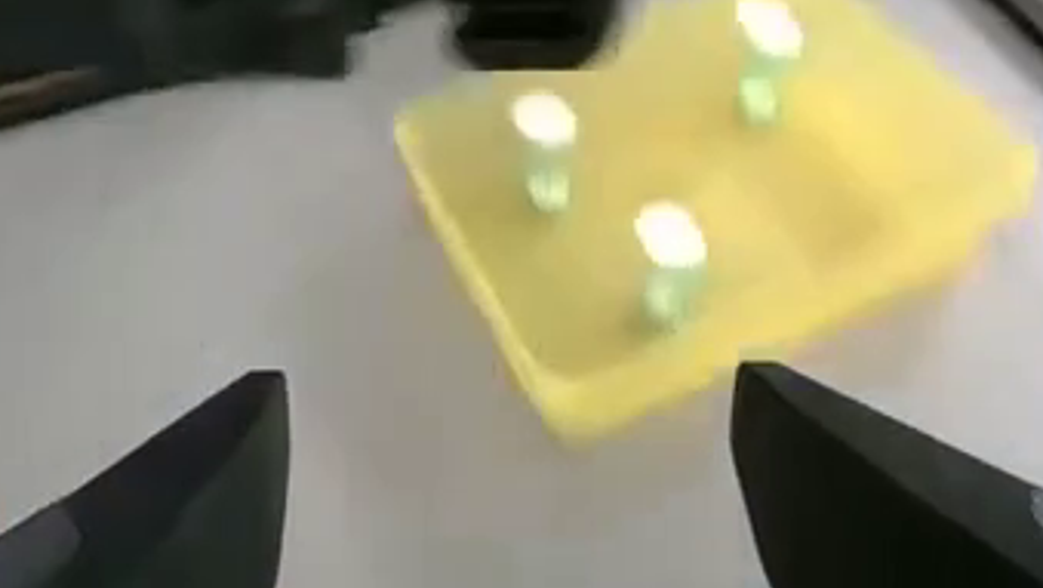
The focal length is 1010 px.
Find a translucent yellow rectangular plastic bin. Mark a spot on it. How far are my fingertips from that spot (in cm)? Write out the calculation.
Where the fingertips would meet: pixel (534, 421), depth ≈ 10.9 cm
Translucent yellow rectangular plastic bin: pixel (850, 198), depth ≈ 52.0 cm
Ahead = object depth − fingertip depth = 52.0 − 10.9 = 41.1 cm
Right of the fingertips ≈ 20.4 cm
Down from the fingertips ≈ -4.5 cm
Total distance = √(ahead² + right² + down²) = √(41.1² + 20.4² + (-4.5)²) = 46.1 cm
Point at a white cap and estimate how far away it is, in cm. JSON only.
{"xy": [767, 23], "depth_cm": 52.6}
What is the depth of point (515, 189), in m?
0.554
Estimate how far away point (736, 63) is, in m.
0.561
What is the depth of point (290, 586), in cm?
43.2
